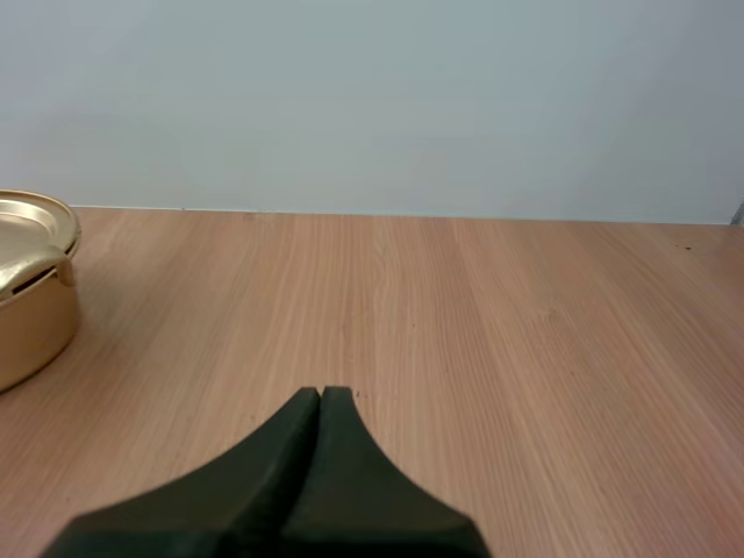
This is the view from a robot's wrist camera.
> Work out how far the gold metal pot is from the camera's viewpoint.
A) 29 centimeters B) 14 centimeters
A)
